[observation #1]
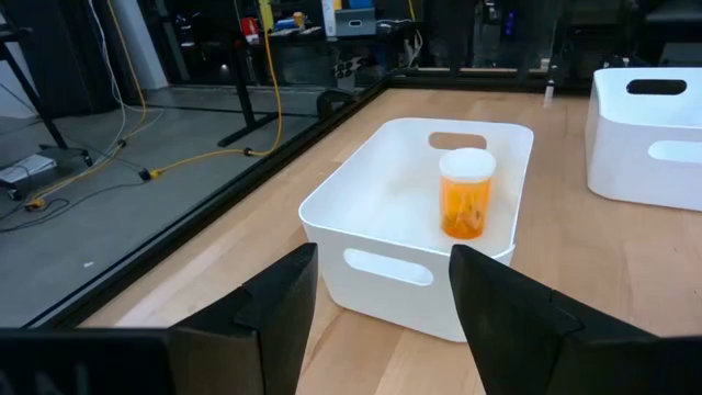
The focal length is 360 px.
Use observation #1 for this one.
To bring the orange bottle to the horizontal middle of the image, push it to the left.
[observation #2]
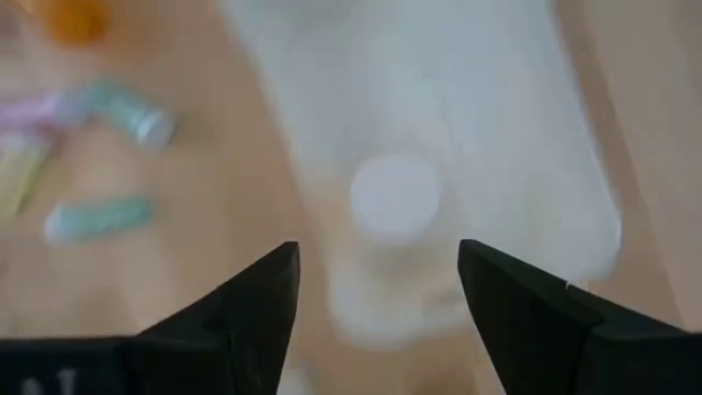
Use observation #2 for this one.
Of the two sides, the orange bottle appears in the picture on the left.
